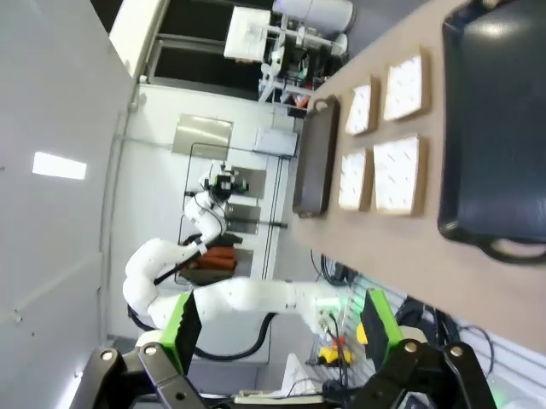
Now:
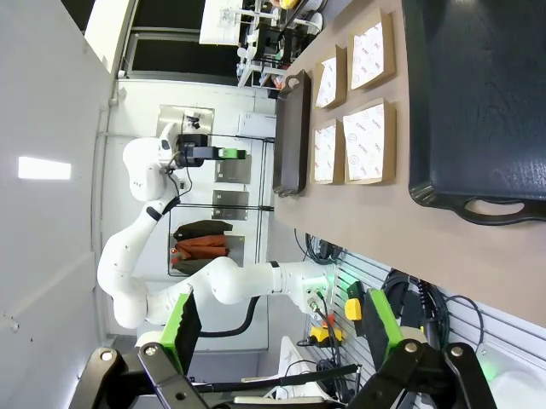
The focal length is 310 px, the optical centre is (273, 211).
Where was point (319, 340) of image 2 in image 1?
[328, 361]
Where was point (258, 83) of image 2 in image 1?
[278, 100]
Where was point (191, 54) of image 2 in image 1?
[214, 66]
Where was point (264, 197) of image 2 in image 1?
[276, 213]
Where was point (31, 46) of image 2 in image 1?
[57, 42]
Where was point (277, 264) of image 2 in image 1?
[291, 281]
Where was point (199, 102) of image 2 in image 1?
[218, 114]
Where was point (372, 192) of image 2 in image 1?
[398, 223]
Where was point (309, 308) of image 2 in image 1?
[320, 329]
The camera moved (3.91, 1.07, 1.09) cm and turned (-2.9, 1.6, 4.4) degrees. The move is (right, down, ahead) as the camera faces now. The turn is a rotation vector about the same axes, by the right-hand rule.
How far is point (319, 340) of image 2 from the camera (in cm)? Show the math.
In image 1: (328, 361)
Lens distortion: too large to triangulate
Depth ≈ 90.0 cm
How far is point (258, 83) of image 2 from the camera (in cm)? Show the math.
In image 1: (278, 100)
Lens distortion: too large to triangulate
Depth ≈ 375.9 cm
